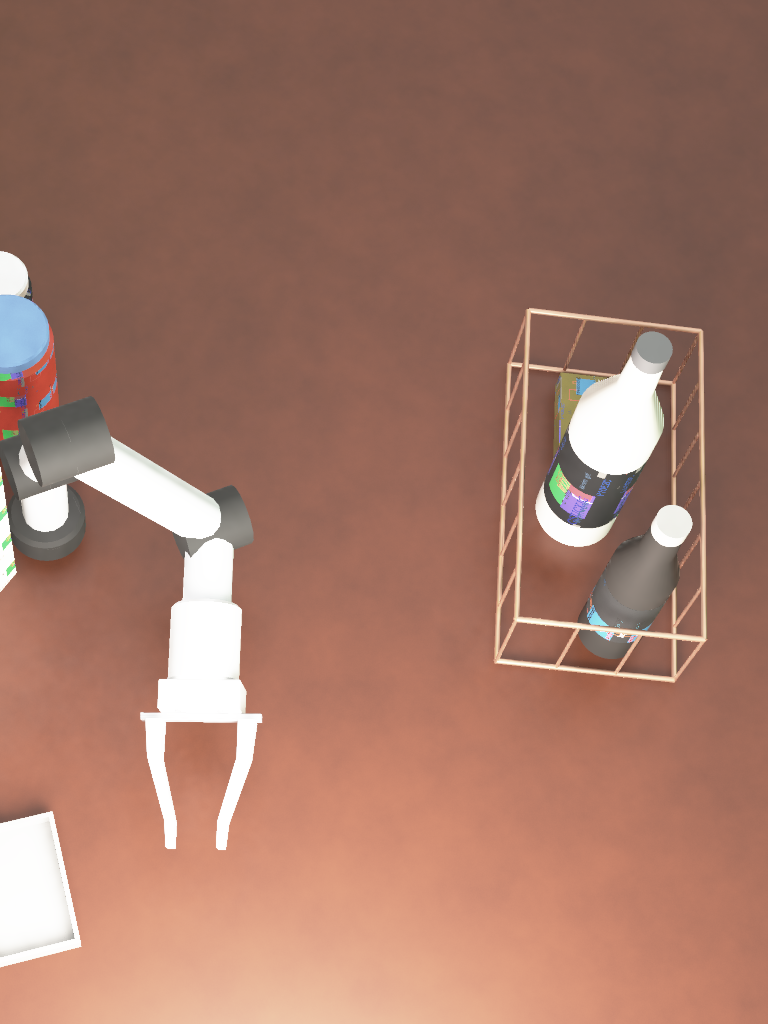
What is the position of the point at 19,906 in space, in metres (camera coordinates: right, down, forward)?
(-0.301, 0.326, 1.504)

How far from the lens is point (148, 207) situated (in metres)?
1.822

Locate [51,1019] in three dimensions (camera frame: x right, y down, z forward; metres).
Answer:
(-0.269, 0.410, 1.471)

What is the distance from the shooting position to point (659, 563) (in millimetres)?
1511

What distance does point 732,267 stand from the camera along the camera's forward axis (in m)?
1.876

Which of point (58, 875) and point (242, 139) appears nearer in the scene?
point (58, 875)

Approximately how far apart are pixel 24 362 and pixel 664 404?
24.81 inches

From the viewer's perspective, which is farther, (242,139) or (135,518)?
(242,139)

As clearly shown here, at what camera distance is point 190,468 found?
1.702 m

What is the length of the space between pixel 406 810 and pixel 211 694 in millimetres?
224

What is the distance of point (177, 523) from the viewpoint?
1.474 m

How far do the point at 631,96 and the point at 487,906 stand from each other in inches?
35.40

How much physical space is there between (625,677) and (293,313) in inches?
18.95

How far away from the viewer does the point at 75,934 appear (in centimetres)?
148.7

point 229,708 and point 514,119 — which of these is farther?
point 514,119

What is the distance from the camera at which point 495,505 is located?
5.653 ft

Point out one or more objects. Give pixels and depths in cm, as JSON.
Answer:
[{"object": "bottle", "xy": [635, 584], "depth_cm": 153.6}]

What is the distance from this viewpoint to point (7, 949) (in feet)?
4.882
